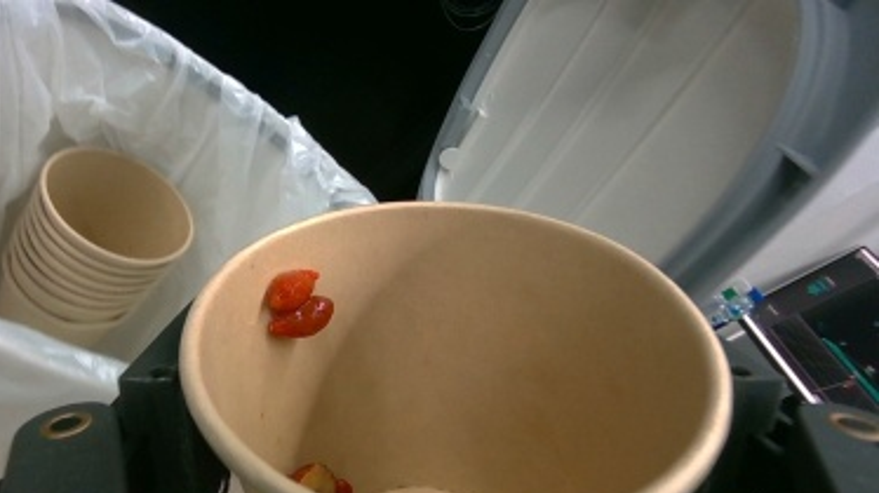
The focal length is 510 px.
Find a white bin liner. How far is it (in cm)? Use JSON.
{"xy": [22, 78], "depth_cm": 21.2}
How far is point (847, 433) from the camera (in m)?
0.060
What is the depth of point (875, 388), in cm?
130.0
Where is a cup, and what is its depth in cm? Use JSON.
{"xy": [506, 383], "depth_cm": 12.1}
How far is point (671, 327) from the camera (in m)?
0.079
